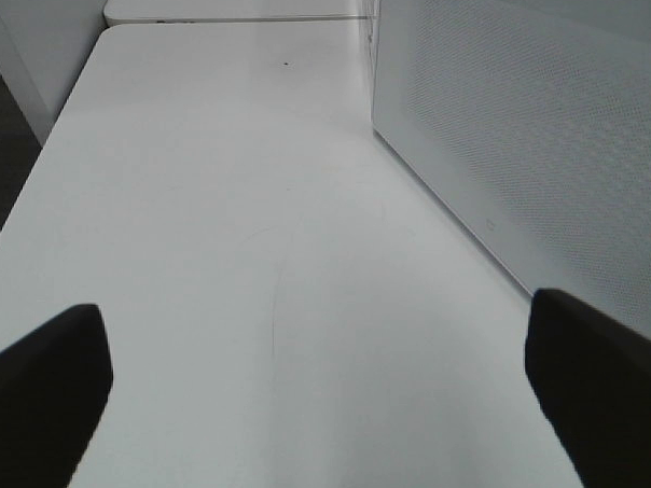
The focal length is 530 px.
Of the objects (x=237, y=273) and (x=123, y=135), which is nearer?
(x=237, y=273)

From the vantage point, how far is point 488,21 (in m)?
0.336

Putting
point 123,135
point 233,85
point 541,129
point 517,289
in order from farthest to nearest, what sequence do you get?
point 233,85 > point 123,135 > point 517,289 > point 541,129

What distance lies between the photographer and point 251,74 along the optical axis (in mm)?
619

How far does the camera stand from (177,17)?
27.55 inches

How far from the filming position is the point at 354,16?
0.692 metres

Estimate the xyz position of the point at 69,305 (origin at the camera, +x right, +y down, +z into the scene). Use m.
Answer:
(-0.204, 0.049, 0.428)

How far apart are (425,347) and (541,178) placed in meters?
0.146

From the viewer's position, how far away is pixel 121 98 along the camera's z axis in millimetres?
595

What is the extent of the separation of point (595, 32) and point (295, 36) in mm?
460

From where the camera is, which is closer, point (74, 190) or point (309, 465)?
point (309, 465)

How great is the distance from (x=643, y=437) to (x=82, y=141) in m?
0.572

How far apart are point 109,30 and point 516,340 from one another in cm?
61.9

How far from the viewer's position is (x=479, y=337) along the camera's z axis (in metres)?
0.404

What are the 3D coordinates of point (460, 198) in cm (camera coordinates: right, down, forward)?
(11.5, -3.9, 45.3)

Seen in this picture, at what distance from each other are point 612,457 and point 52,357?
10.1cm

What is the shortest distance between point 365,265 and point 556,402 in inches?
13.14

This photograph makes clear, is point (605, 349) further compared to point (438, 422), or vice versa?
point (438, 422)

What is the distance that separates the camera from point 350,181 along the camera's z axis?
0.507 meters

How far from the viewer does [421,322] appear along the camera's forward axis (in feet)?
1.354

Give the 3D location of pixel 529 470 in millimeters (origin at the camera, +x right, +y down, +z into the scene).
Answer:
(129, 142, 347)

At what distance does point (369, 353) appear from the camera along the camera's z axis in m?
0.397

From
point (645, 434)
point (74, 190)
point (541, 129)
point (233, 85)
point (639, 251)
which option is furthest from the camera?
point (233, 85)
